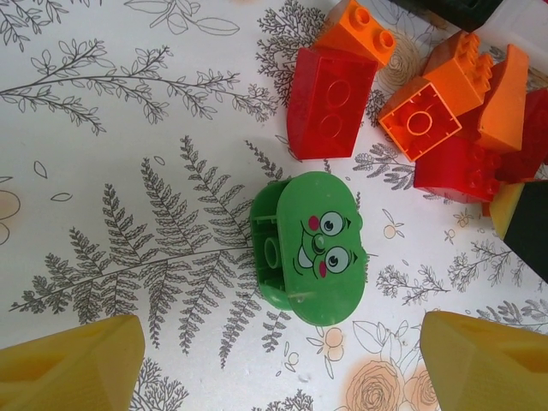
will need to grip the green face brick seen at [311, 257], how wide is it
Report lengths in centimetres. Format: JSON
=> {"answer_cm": 4.8}
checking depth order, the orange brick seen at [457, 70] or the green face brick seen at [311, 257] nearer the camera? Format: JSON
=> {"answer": "green face brick"}
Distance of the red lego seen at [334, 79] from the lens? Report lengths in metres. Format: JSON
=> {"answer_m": 0.147}
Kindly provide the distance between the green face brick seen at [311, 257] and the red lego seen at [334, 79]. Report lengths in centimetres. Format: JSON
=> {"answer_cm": 7.9}
